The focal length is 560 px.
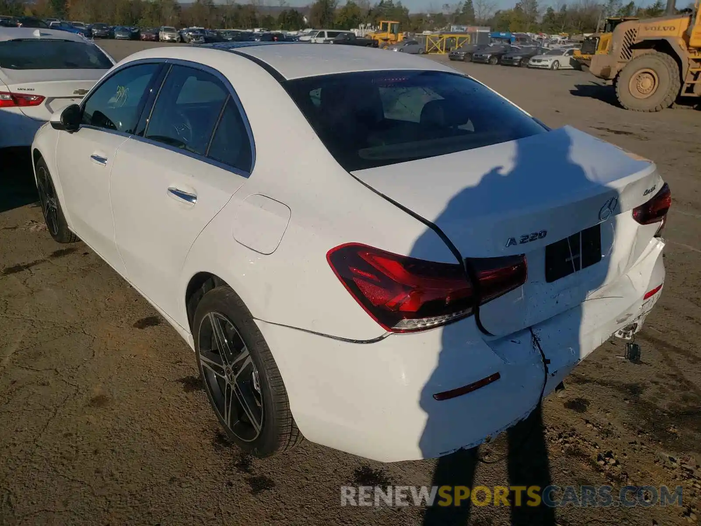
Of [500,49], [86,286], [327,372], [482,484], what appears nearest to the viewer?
[327,372]

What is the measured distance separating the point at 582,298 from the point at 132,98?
9.25 ft

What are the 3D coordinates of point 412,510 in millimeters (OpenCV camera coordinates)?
(250, 998, 2246)

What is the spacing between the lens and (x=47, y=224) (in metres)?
4.84

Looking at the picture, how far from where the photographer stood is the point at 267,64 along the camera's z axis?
2.61 meters

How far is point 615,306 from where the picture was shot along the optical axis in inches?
93.2

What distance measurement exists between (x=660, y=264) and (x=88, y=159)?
10.9 feet

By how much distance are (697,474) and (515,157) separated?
1.56 metres

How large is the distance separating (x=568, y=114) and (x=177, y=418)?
12.3m

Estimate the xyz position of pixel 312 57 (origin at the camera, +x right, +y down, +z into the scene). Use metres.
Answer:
(-0.19, -1.03, 2.81)

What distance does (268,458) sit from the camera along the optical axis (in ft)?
8.16

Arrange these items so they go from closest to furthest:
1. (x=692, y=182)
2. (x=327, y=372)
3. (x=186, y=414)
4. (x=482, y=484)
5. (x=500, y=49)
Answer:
(x=327, y=372) → (x=482, y=484) → (x=186, y=414) → (x=692, y=182) → (x=500, y=49)

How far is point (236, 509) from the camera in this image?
224 centimetres

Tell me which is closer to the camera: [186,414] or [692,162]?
[186,414]

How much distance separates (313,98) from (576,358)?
153cm

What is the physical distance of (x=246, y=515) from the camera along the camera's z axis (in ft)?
7.27

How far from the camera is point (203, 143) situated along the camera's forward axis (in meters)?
2.69

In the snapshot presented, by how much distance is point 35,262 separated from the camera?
14.6ft

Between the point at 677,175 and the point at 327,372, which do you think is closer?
the point at 327,372

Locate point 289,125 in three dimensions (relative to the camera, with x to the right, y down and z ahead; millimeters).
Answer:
(-249, -564, 2291)

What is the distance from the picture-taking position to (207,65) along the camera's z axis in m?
2.79

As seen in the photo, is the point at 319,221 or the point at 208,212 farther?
the point at 208,212

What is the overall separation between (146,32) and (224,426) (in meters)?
60.1
